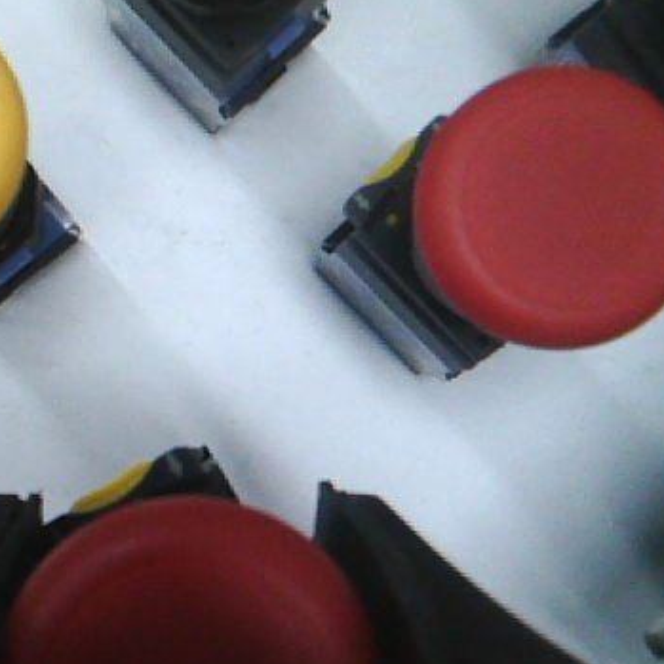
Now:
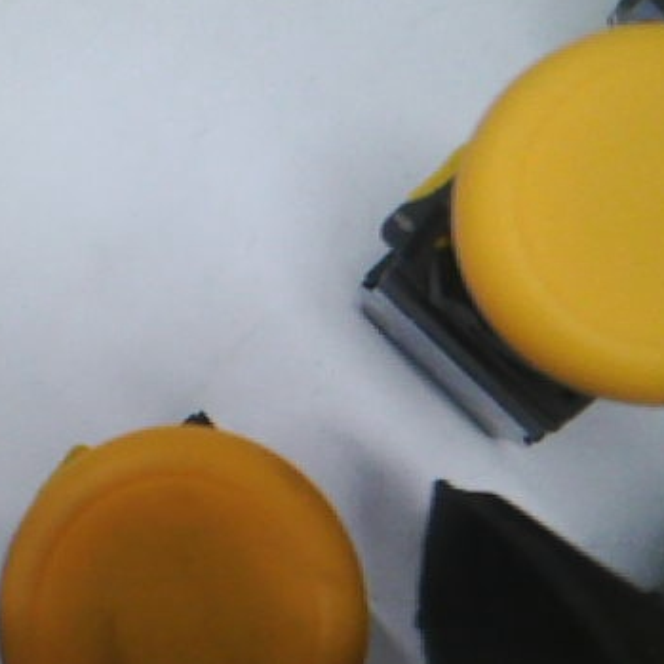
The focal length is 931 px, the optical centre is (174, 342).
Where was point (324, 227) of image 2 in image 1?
out of view
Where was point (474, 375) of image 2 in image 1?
[174, 50]
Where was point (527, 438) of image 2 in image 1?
[222, 112]
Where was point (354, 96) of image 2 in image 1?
out of view
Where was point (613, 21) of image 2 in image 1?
out of view
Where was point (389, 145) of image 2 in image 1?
out of view
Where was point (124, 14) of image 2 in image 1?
out of view
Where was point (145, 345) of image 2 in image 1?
out of view
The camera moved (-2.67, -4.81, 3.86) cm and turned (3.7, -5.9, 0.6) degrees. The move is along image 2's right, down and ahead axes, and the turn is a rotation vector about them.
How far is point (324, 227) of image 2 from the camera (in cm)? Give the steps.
Match in image 1: out of view, so can't triangulate
Estimated depth: about 17.0 cm
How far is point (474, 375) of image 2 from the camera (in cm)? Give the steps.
Match in image 1: (174, 50)
Lens distortion: small
Corrected for the turn = (174, 50) rotated by (-3.7, 5.9, -0.6) degrees = (267, 113)
Parallax in y = 113 - 375 = -262 px
Pixels from centre = 113 - 342 = -229 px
Depth = (focal length * move down - pixels from centre * move ahead) / parallax = (931 * (-4.81) - (-229) * 3.86) / (-262) = (-4478.11 - (-883.94)) / (-262) = -3594.17 / (-262) = 13.7 cm
